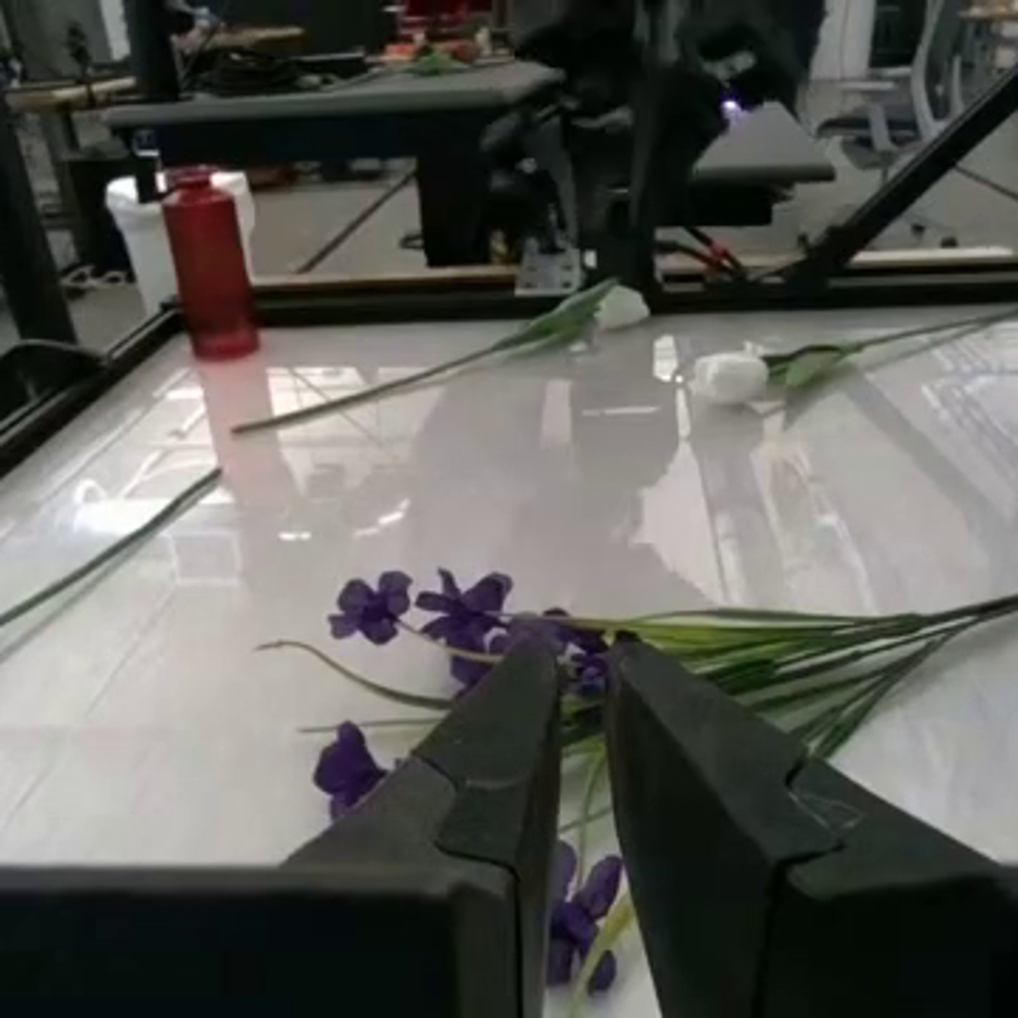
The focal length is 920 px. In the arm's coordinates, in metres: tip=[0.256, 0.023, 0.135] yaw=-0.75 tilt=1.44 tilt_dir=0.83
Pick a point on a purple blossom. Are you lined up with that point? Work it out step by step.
Purple blossom: pixel (369, 606)
Going straight down, the gripper lands: below the picture
Error right in the picture ≈ -0.063 m
Error up in the picture ≈ 0.173 m
Picture right, in the arm's axes = (cos(yaw), sin(yaw)) = (cos(-0.75), sin(-0.75)) = (0.732, -0.682)
Picture up, in the arm's axes = (-sin(yaw), cos(yaw)) = (0.682, 0.732)
Move = error right * picture right + error up * picture up = -0.063 * (0.732, -0.682) + 0.173 * (0.682, 0.732) = (0.072, 0.170) m
New position = tip + move = (0.256, 0.023) + (0.072, 0.170) = (0.328, 0.193) m
Distance to move = sqrt(0.072^2 + 0.170^2) = 0.185 m
Lined up (within 0.02 m)? 0.185 >= 0.02, so no
